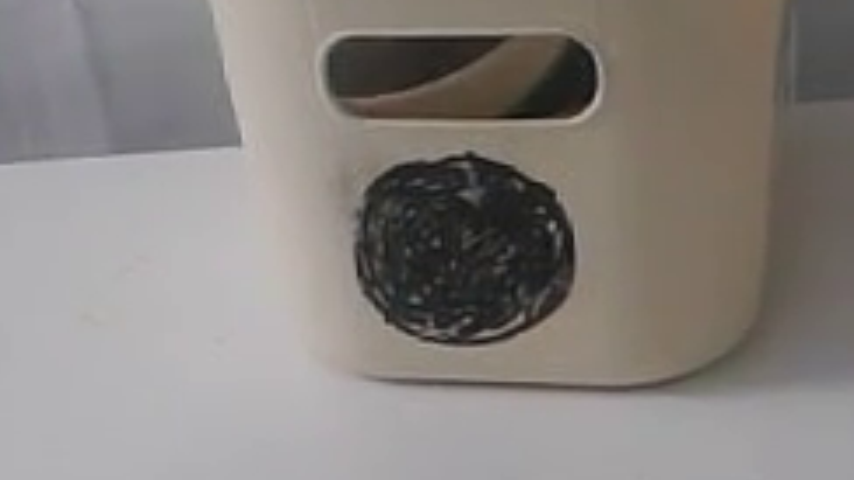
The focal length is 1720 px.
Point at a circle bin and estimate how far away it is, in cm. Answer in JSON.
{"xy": [582, 250], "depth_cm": 49.3}
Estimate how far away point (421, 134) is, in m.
0.48
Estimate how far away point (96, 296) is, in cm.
61.8
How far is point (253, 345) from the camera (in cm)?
57.3
